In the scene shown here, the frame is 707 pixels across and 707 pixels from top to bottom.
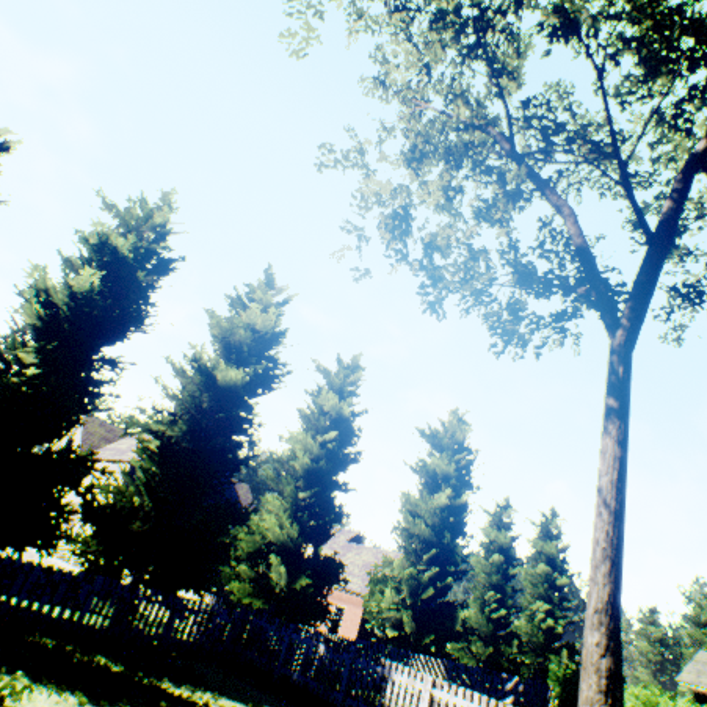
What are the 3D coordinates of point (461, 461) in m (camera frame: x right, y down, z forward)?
(6.47, 6.21, 30.03)

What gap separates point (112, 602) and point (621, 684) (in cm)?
1149

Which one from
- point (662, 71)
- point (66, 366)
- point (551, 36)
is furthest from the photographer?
point (66, 366)

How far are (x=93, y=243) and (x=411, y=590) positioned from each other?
71.2 ft

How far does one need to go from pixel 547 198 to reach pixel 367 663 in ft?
41.6

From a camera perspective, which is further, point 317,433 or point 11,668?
point 317,433

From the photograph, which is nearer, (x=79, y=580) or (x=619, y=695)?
(x=619, y=695)

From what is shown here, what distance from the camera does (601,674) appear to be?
327 inches

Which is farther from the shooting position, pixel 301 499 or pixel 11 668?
pixel 301 499

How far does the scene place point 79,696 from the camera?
28.2 feet

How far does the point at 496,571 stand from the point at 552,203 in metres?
26.6

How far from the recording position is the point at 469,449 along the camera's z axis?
30.1 metres

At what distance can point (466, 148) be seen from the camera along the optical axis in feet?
42.5

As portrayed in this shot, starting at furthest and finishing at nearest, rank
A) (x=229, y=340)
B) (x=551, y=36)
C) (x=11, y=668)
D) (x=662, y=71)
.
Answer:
1. (x=229, y=340)
2. (x=662, y=71)
3. (x=551, y=36)
4. (x=11, y=668)

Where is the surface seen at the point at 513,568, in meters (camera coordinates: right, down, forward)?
(10.15, 13.28, 32.53)

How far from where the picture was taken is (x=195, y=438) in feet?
57.4

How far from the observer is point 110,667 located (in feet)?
35.4

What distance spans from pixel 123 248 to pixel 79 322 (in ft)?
8.28

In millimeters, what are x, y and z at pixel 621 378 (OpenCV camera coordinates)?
(5553, 488, 10122)

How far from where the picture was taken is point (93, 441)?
1966 inches

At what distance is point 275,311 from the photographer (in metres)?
18.4

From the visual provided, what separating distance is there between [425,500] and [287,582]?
34.3 feet

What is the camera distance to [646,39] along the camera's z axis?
12.2m
